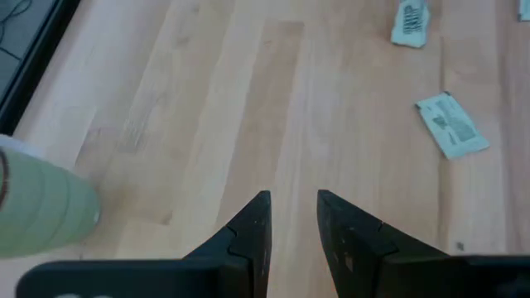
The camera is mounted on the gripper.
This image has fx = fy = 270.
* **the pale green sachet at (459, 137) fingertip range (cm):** 20
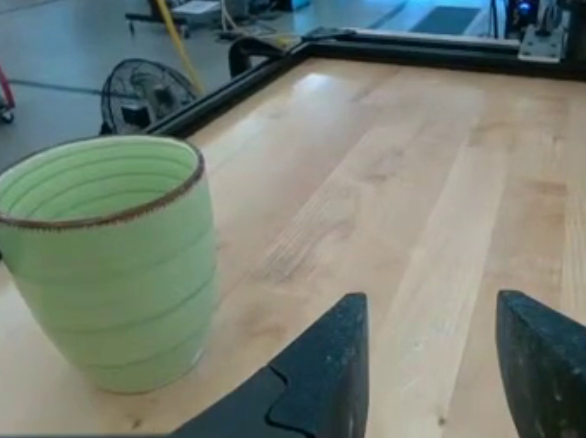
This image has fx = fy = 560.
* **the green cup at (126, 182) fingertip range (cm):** 22
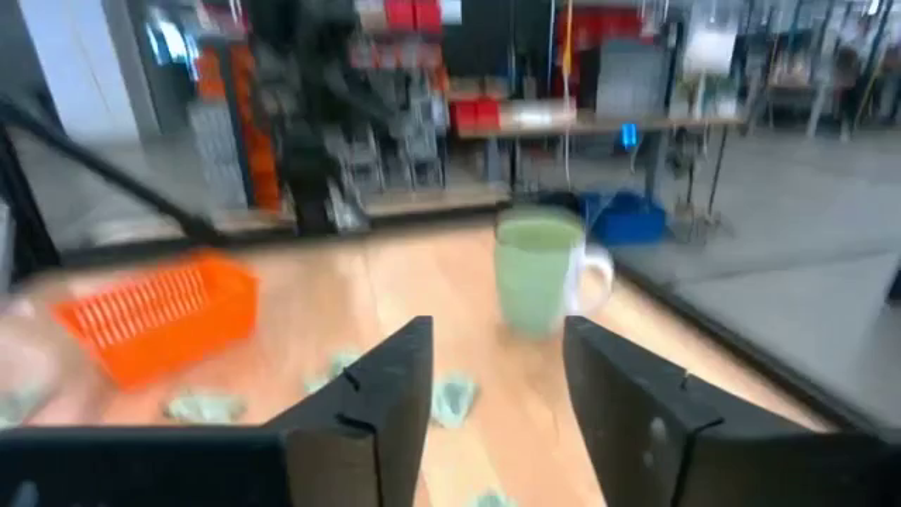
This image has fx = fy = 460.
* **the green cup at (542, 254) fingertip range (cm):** 31
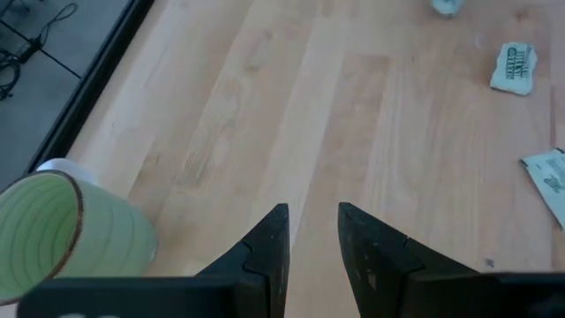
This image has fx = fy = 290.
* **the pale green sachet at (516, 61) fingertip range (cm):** 28
